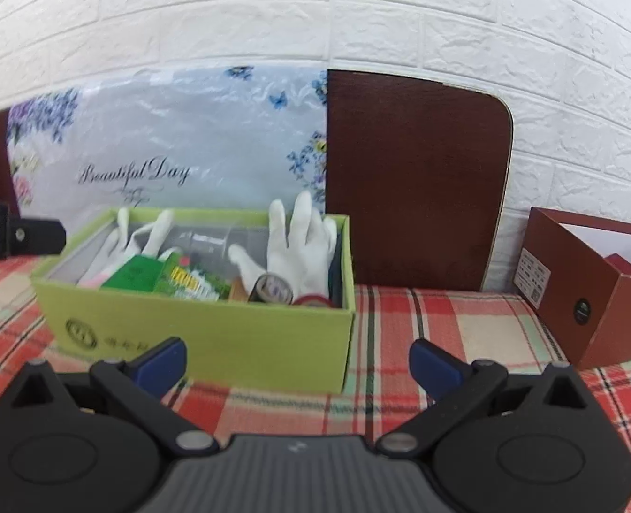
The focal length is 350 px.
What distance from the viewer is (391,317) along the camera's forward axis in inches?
13.76

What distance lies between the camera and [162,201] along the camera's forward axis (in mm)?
393

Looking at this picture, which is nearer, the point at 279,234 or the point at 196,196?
the point at 279,234

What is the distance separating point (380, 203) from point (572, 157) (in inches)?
11.01

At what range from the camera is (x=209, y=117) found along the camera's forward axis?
0.35 meters

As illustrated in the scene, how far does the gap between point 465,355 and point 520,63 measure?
0.34 meters

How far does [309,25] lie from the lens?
1.053 ft

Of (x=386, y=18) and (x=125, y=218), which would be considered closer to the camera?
(x=386, y=18)

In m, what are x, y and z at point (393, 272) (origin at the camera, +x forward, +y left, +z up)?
(0.413, -0.094, -0.019)

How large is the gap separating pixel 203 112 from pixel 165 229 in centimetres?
13.7

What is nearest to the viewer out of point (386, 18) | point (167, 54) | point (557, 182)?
point (386, 18)

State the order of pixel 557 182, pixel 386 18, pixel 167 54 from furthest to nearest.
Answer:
pixel 557 182, pixel 167 54, pixel 386 18

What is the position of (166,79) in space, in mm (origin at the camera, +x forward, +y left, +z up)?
(330, 165, 200)

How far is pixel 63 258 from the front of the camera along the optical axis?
0.28 meters

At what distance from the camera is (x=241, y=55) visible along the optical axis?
33.8 cm

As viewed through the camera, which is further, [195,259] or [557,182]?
[557,182]

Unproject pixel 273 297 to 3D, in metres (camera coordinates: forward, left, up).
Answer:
(0.256, 0.031, -0.030)

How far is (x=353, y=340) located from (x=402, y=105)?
24.3 centimetres

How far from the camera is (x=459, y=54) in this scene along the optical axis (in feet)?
1.05

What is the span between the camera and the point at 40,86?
1.139 ft

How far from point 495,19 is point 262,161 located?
327mm

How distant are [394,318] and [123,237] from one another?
0.31m

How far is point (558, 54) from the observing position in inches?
11.82
